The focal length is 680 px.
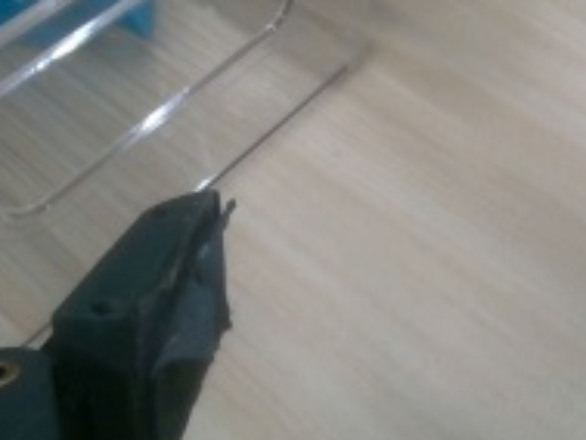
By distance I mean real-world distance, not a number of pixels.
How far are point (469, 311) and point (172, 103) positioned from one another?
0.109 meters

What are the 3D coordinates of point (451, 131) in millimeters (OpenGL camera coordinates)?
(47, 26, -196)

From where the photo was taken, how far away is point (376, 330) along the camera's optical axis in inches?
6.55

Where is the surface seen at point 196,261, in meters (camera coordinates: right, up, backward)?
(-0.012, -0.005, -0.087)

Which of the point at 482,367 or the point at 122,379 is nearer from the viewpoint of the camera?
the point at 122,379

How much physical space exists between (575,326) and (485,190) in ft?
0.146

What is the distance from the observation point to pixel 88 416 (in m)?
0.071

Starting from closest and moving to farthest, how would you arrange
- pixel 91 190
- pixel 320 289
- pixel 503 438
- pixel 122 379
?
pixel 122 379 < pixel 503 438 < pixel 320 289 < pixel 91 190

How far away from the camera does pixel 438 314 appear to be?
0.167 metres

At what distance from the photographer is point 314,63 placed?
0.213 metres

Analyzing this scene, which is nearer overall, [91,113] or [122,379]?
[122,379]

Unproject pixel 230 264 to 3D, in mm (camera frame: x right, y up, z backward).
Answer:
(-16, -12, -180)

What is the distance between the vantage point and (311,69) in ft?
0.696

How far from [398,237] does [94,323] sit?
0.396 ft

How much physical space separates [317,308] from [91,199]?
0.237ft

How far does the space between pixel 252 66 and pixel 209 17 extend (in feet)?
0.090

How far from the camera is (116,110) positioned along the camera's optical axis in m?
0.210

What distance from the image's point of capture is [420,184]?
187 millimetres

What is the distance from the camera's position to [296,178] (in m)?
0.192

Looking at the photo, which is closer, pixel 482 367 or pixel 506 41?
pixel 482 367

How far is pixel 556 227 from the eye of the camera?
0.176 m

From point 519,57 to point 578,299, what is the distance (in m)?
0.084

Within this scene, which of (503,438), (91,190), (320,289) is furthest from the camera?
(91,190)
